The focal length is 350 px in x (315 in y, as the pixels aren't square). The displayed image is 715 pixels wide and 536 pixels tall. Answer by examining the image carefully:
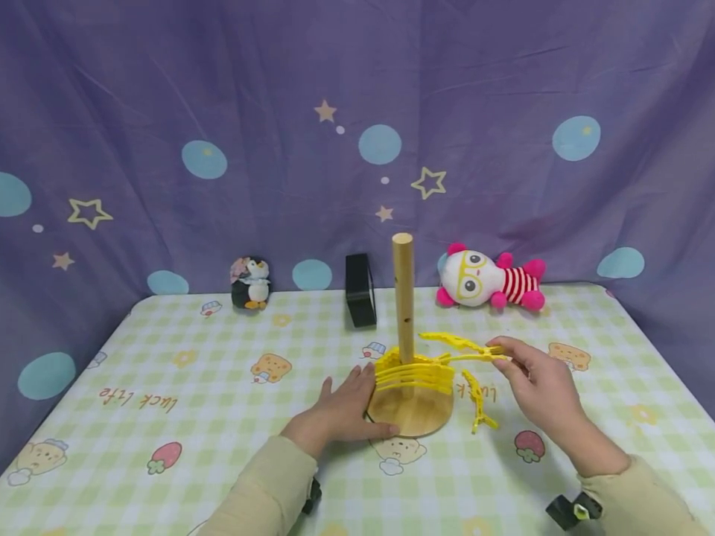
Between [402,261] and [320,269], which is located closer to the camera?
[402,261]

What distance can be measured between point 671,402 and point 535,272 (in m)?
0.291

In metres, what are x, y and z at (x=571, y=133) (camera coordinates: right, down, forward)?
(0.339, -0.237, 0.549)

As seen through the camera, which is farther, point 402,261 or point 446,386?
point 446,386

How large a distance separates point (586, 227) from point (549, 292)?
0.164 meters

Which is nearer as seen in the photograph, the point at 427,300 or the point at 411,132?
the point at 411,132

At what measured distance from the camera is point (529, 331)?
0.645 m

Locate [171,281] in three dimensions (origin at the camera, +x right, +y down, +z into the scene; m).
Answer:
(-0.401, 0.032, 0.785)

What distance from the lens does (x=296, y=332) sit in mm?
682

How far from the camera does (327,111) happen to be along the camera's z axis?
567 mm

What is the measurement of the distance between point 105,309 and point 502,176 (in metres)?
0.830

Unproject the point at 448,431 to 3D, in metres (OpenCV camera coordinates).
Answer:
(0.131, 0.261, 0.503)

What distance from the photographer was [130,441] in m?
0.536

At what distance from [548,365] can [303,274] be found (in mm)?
518

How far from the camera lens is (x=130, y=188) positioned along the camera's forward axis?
65.7 cm

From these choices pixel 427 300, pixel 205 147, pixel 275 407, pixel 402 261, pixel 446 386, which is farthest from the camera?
pixel 427 300

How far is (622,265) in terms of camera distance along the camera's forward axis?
0.657 m

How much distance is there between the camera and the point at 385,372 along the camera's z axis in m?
0.473

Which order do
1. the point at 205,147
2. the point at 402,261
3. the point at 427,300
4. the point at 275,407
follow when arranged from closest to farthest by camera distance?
1. the point at 402,261
2. the point at 275,407
3. the point at 205,147
4. the point at 427,300

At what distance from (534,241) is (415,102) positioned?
0.375 metres

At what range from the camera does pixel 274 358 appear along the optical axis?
63.4cm

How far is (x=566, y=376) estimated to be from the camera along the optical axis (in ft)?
1.253

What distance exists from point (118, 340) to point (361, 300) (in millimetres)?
478
